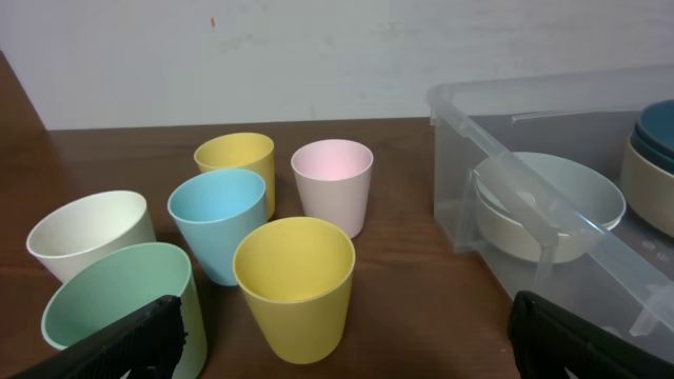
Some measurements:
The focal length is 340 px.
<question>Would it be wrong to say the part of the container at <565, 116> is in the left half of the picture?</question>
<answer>Yes</answer>
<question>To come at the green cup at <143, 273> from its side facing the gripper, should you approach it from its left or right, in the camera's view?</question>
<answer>Right</answer>
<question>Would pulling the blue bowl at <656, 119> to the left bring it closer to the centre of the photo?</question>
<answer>Yes</answer>
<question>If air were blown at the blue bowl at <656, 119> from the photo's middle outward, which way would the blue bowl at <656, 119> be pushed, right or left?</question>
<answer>Right</answer>
